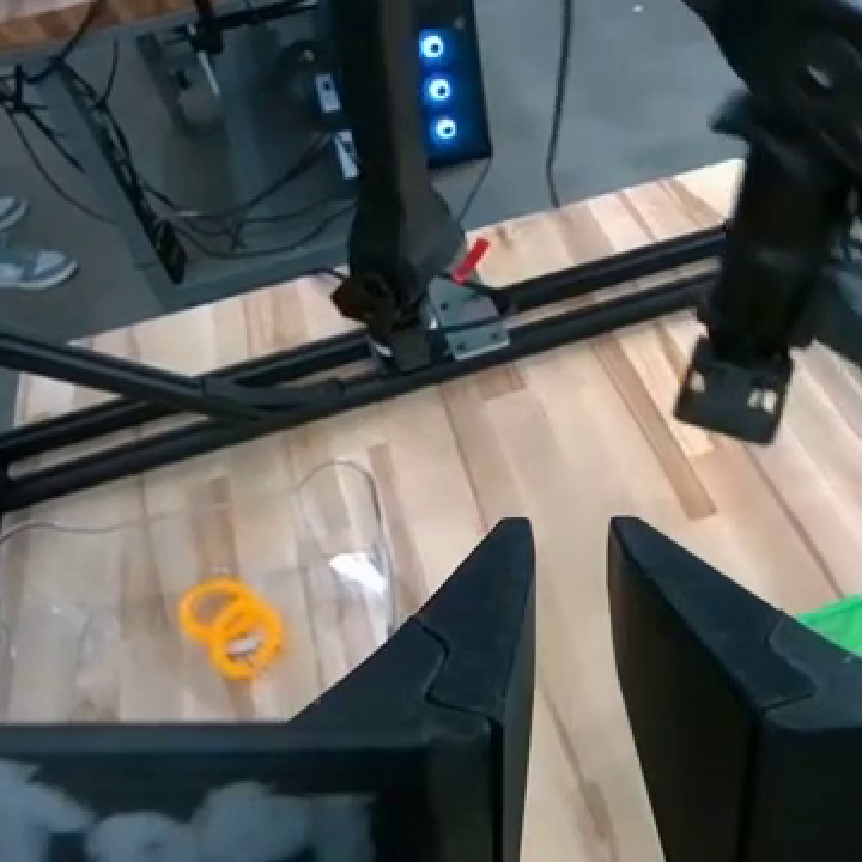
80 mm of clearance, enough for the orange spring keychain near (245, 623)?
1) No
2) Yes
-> 2
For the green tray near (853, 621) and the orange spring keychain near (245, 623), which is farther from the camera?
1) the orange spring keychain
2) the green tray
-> 1
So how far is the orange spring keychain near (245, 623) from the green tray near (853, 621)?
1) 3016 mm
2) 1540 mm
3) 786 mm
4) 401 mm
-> 4
